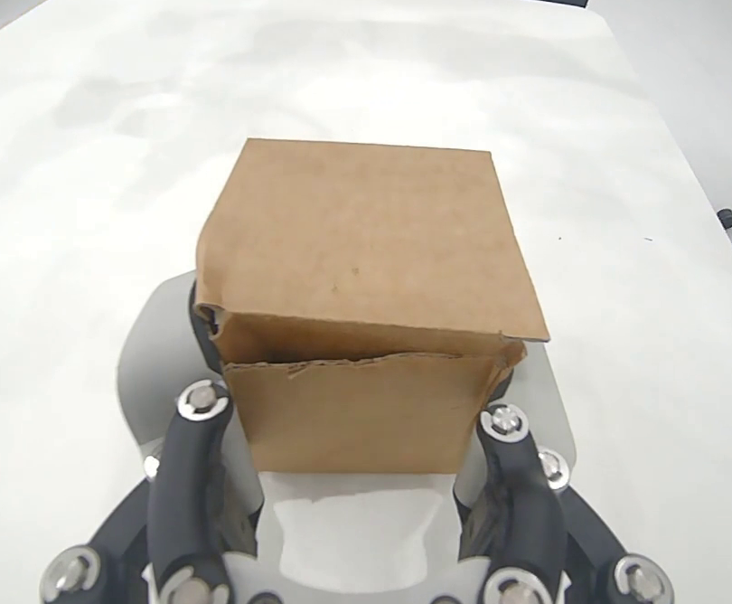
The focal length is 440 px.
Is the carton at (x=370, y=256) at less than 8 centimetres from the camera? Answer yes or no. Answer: no
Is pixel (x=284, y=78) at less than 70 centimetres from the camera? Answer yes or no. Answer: yes
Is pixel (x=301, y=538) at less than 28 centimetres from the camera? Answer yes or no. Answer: yes
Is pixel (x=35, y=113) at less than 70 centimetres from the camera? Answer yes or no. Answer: yes
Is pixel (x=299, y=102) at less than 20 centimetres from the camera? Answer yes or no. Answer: no
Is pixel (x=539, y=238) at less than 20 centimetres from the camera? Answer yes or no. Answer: no
